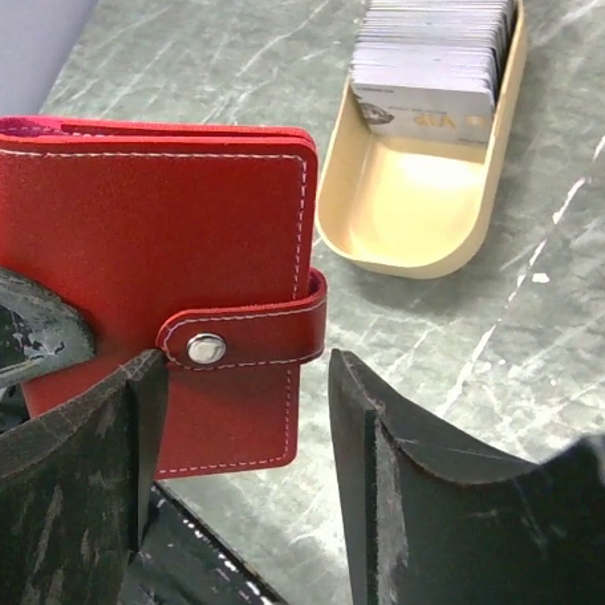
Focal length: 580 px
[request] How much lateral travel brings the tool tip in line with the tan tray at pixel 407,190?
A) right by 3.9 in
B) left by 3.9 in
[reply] A
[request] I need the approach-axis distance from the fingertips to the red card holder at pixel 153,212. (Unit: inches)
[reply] 0.5 in
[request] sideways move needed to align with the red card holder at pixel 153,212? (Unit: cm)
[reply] Left by 2.0 cm
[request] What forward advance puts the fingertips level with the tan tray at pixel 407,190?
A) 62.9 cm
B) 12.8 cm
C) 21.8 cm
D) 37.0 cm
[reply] C
